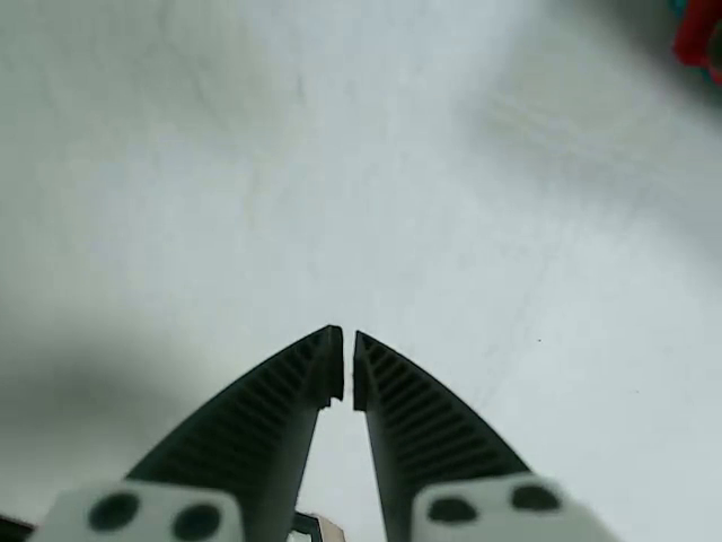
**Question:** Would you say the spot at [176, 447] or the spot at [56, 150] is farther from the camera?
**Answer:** the spot at [56, 150]

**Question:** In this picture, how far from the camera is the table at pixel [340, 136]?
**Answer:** ~8.0in

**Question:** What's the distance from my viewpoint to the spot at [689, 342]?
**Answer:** ~9.1in

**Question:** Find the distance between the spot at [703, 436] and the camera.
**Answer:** ~9.5in

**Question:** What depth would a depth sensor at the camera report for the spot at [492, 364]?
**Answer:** ~9.0in

